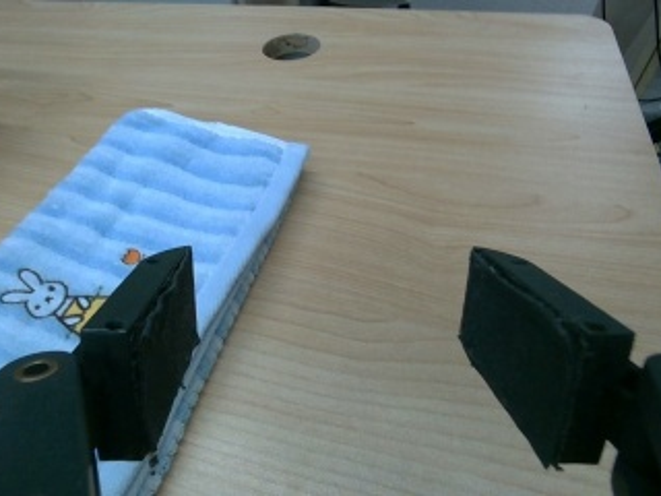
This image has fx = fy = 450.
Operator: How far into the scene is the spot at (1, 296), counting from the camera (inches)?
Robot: The depth is 7.3in.
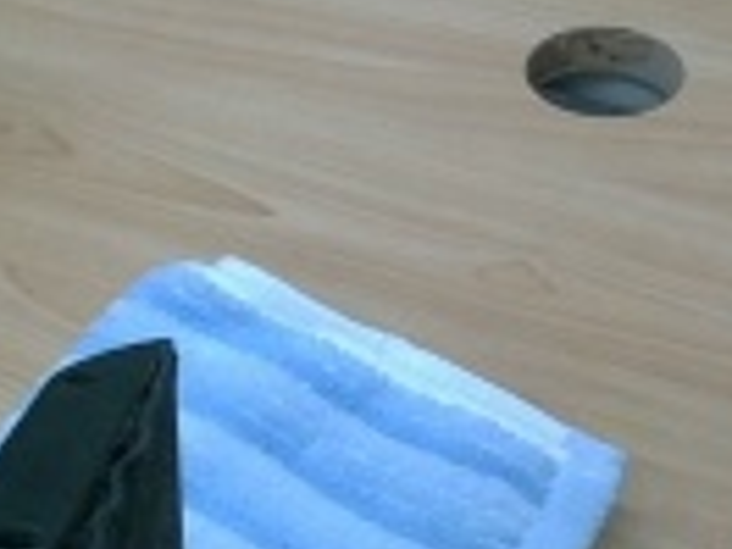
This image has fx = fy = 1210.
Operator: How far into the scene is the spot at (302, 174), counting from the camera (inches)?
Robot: The depth is 14.1in.
